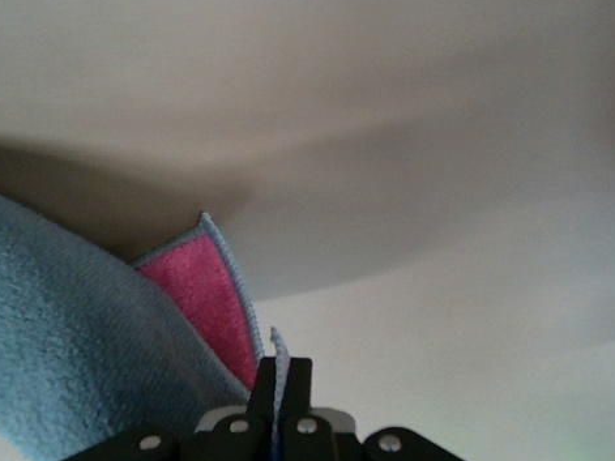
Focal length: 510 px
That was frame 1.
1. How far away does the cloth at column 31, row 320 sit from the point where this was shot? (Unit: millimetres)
169 millimetres.
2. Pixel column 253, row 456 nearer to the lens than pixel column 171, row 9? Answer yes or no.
Yes.
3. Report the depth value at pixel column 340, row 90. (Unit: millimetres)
191 millimetres.
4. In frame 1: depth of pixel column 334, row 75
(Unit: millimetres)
186 millimetres.
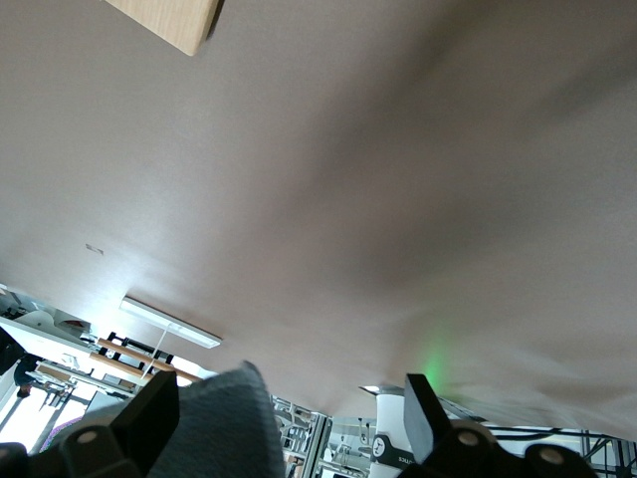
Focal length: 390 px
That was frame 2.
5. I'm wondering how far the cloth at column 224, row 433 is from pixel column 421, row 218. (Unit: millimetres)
238 millimetres.
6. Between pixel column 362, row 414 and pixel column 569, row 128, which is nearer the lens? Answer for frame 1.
Pixel column 569, row 128.
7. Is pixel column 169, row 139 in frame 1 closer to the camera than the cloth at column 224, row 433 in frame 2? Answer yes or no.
No.
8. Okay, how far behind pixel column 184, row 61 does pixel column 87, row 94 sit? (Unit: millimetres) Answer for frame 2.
58 millimetres.
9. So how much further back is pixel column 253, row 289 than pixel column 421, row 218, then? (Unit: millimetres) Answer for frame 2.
252 millimetres.
